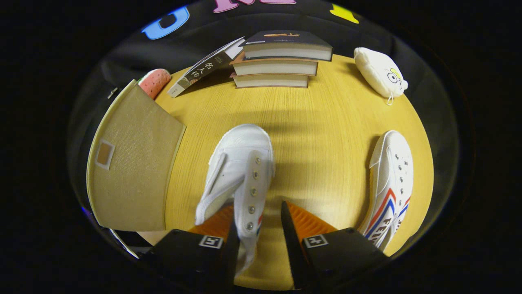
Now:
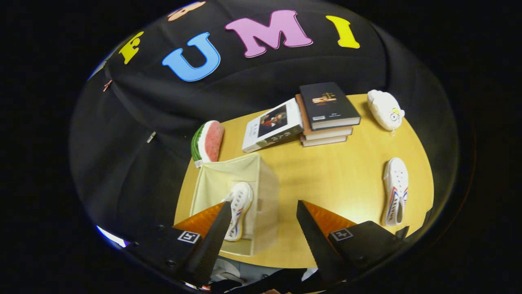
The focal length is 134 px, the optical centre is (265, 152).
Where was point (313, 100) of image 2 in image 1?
[265, 35]
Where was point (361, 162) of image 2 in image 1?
[324, 120]
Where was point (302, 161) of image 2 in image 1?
[225, 106]
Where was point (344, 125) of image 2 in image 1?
[301, 57]
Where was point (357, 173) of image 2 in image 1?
[313, 136]
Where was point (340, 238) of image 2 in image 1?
on the gripper
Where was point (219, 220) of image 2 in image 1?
on the gripper
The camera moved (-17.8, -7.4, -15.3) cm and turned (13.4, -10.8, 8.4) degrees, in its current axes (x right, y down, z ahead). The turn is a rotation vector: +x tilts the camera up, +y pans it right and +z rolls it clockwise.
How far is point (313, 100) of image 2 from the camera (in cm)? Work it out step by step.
Match in image 1: (265, 35)
Lens distortion: too large to triangulate
Estimated depth ~ 44.3 cm
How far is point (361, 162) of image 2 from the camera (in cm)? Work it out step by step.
Match in image 1: (324, 120)
Lens distortion: too large to triangulate
Estimated depth ~ 36.4 cm
